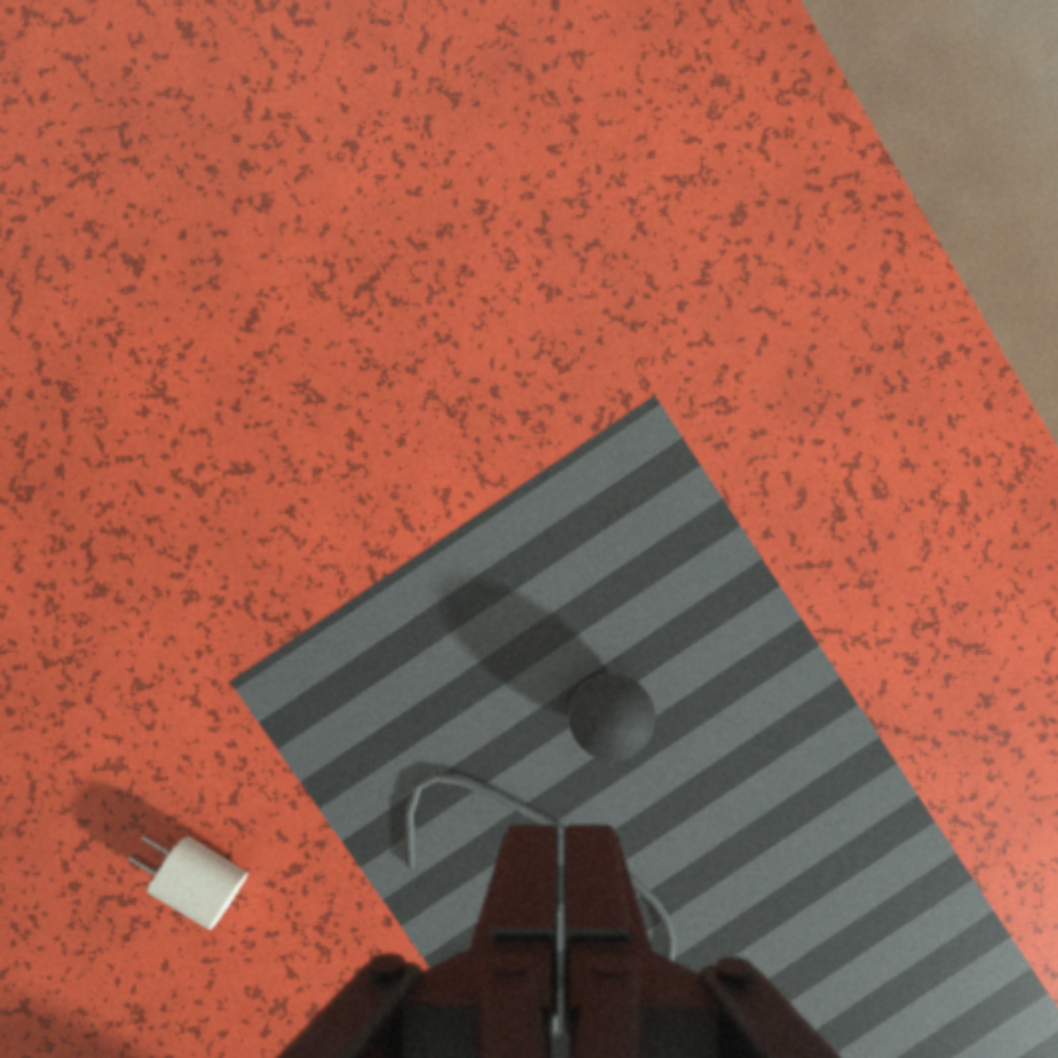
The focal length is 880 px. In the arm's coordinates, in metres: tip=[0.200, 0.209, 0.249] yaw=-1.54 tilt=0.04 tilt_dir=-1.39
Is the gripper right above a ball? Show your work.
Ball: pixel (611, 717)
Spot straight below the gripper: (539, 643)
Gap right in the picture ≈ 0.033 m
Gap up in the picture ≈ -0.030 m
Picture right, in the arm's axes = (cos(yaw), sin(yaw)) = (cos(-1.54), sin(-1.54)) = (0.031, -1.000)
Picture up, in the arm's axes = (-sin(yaw), cos(yaw)) = (1.000, 0.031)
Move = gap right * picture right + gap up * picture up = 0.033 * (0.031, -1.000) + (-0.030) * (1.000, 0.031) = (-0.029, -0.034) m
Goal = tip + move = (0.200, 0.209) + (-0.029, -0.034) = (0.171, 0.175) m
Length of the move = sqrt((-0.029)^2 + (-0.034)^2) = 0.045 m
Lined up (within 0.02 m)? 0.045 >= 0.02, so no
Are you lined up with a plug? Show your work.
Plug: pixel (191, 880)
Spot straight below the gripper: (539, 643)
Gap right in the picture ≈ -0.175 m
Gap up in the picture ≈ -0.116 m
Picture right, in the arm's axes = (cos(yaw), sin(yaw)) = (cos(-1.54), sin(-1.54)) = (0.031, -1.000)
Picture up, in the arm's axes = (-sin(yaw), cos(yaw)) = (1.000, 0.031)
Move = gap right * picture right + gap up * picture up = -0.175 * (0.031, -1.000) + (-0.116) * (1.000, 0.031) = (-0.121, 0.171) m
Goal = tip + move = (0.200, 0.209) + (-0.121, 0.171) = (0.079, 0.380) m
Length of the move = sqrt((-0.121)^2 + 0.171^2) = 0.209 m
Lined up (within 0.02 m)? 0.209 >= 0.02, so no
